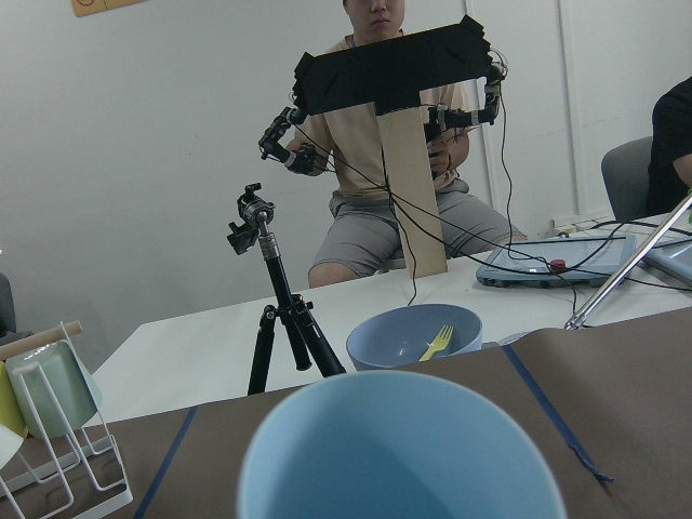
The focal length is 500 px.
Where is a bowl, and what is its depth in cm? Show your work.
Pixel: (393, 340)
Endpoints: (346, 347), (480, 320)
Size in pixels = sqrt((480 - 346)^2 + (347 - 320)^2) = 137 px
Physical size: about 19.8 cm
Depth = focal length * physical size / size in pixels = 500 * 19.8 / 137 = 72.3 cm
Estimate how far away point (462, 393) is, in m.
0.188
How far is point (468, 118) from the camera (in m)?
1.290
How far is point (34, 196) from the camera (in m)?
2.401
